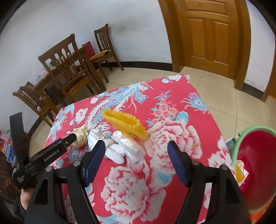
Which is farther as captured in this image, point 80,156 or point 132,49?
point 132,49

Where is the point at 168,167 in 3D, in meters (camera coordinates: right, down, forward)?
(0.056, 0.095, 0.166)

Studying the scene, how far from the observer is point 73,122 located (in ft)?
1.082

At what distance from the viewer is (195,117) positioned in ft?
0.706

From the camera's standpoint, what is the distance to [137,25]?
105.1cm

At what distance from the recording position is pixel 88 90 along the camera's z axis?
1690mm

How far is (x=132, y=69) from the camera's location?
170.1 cm

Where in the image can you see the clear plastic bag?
(129, 146)

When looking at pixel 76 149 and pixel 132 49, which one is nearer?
pixel 76 149

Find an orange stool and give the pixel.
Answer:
(258,217)

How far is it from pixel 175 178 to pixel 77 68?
1200mm

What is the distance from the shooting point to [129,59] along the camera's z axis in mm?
1662

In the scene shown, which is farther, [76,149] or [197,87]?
[197,87]

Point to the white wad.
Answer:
(103, 139)

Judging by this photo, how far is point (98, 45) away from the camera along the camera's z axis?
5.106ft

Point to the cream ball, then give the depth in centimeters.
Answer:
[81,136], 23.3 centimeters

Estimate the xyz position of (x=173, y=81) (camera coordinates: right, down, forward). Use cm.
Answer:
(11.8, -10.5, 31.8)

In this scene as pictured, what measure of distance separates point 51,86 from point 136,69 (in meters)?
1.769

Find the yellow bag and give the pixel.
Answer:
(125, 122)

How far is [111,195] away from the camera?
0.153 meters

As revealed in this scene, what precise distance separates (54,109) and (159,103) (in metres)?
1.252

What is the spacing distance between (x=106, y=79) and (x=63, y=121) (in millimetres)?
1404
